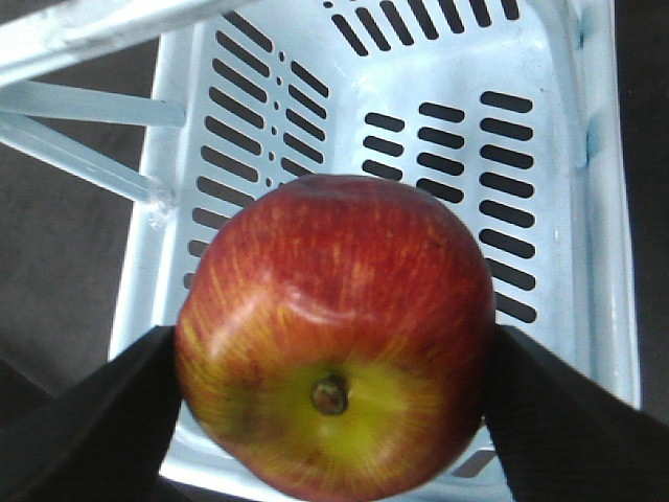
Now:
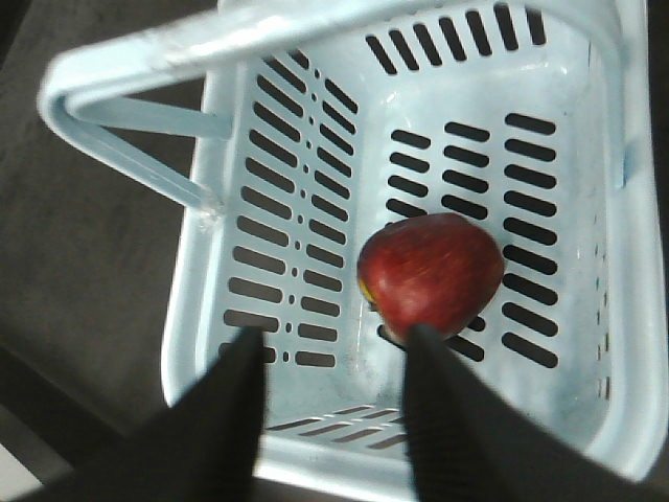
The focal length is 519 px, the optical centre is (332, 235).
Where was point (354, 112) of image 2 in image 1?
[325, 96]
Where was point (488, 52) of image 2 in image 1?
[461, 29]
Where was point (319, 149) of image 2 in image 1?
[286, 135]
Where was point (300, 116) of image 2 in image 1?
[263, 101]
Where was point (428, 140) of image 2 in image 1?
[402, 122]
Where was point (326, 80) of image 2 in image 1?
[292, 62]
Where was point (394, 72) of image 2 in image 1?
[365, 53]
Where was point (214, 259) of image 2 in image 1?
[167, 255]
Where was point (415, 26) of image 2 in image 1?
[382, 3]
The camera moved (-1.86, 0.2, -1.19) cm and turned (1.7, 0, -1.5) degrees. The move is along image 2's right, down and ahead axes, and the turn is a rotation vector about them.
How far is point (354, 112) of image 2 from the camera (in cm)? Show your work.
In image 1: (325, 96)
Lens distortion: small
With the camera's turn undone = (325, 96) rotated by (-1.7, 0, 1.5) degrees = (328, 112)
Shift in x = 328 − 354 = -26 px
Pixels from centre = 328 − 332 = -4 px
Depth = (focal length × move right − pixels from centre × move ahead) / shift = (519 × (-1.86) − (-4) × (-1.19)) / (-26) = (-965.34 − 4.76) / (-26) = -970.1 / (-26) = 37.3 cm
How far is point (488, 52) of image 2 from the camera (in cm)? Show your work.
In image 1: (461, 29)
Lens distortion: small
With the camera's turn undone = (461, 29) rotated by (-1.7, 0, 1.5) degrees = (465, 50)
Shift in x = 465 − 488 = -23 px
Pixels from centre = 465 − 332 = 133 px
Depth = (focal length × move right − pixels from centre × move ahead) / shift = (519 × (-1.86) − 133 × (-1.19)) / (-23) = (-965.34 − (-158.27)) / (-23) = -807.07 / (-23) = 35.1 cm
